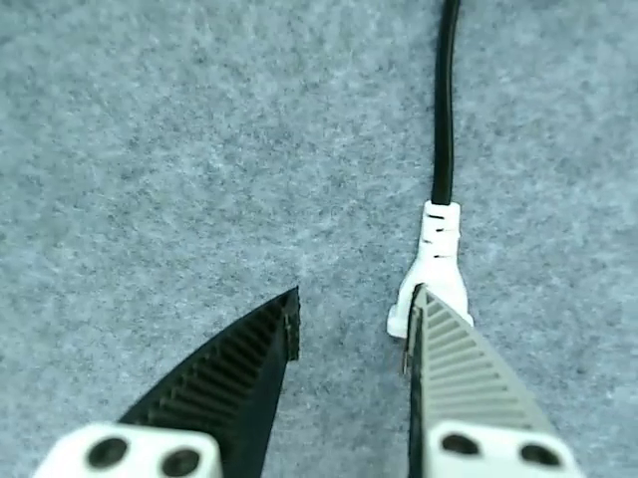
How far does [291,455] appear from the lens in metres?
0.154

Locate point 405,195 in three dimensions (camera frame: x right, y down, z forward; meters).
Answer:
(0.022, -0.011, 0.115)

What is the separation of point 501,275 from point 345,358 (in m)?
0.051

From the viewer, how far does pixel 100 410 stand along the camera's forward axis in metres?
0.159

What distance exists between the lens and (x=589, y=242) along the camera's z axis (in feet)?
0.373

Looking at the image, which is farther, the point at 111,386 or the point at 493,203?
the point at 111,386

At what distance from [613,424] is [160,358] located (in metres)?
0.140

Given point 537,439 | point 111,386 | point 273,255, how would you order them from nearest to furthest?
point 537,439, point 273,255, point 111,386

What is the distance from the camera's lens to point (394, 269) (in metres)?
0.123

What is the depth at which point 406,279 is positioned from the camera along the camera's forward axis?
0.124m

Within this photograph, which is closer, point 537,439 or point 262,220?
point 537,439

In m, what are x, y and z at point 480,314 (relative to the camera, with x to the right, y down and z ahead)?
(0.045, 0.021, 0.125)

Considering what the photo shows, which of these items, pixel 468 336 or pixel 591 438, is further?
pixel 591 438

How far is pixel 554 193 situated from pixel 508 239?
1.5 centimetres

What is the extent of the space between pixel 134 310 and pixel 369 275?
0.244 ft

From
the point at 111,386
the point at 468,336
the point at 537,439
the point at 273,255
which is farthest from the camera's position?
the point at 111,386

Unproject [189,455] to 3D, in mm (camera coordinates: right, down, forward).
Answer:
(-20, 34, 71)

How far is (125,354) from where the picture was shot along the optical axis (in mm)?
147

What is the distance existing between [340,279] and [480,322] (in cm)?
4.1

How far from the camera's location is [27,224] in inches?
5.32

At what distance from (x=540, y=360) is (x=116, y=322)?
5.05 inches

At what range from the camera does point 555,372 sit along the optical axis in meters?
0.129

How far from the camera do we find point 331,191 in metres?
0.117
